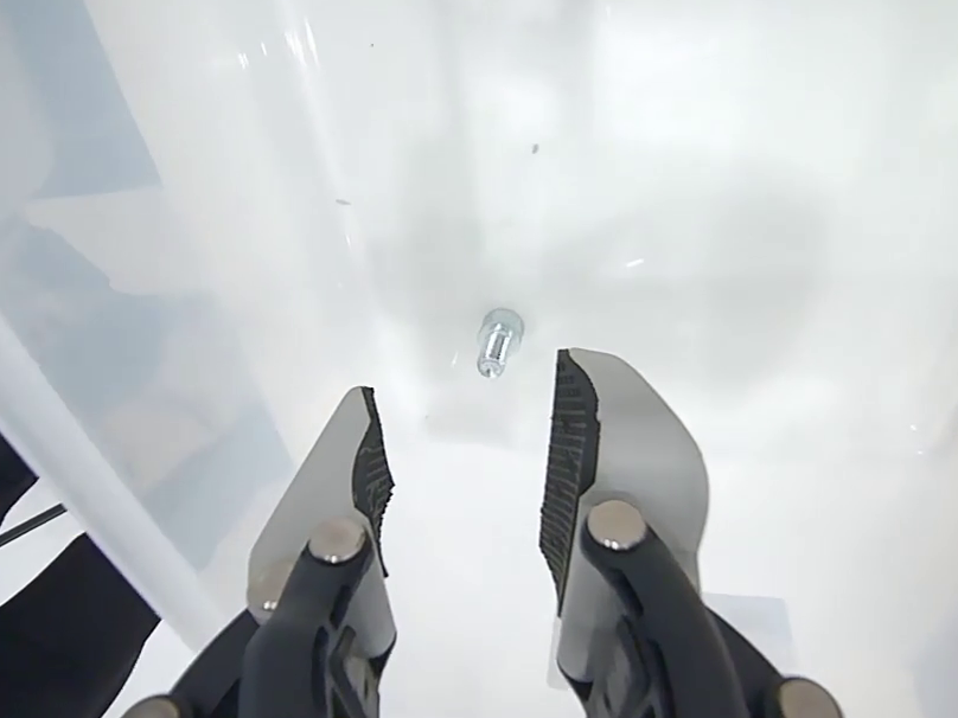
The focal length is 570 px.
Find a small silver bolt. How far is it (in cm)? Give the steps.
Position in the image: (498, 345)
Endpoints: (486, 377), (509, 309)
Size in pixels = sqrt((509 - 486)^2 + (377 - 309)^2) = 72 px
Real size ≈ 2.1 cm
Distance = focal length * real size / size in pixels = 570 * 2.1 / 72 = 16.6 cm
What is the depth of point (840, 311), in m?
0.149
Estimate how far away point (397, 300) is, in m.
0.167
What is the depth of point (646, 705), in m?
0.067
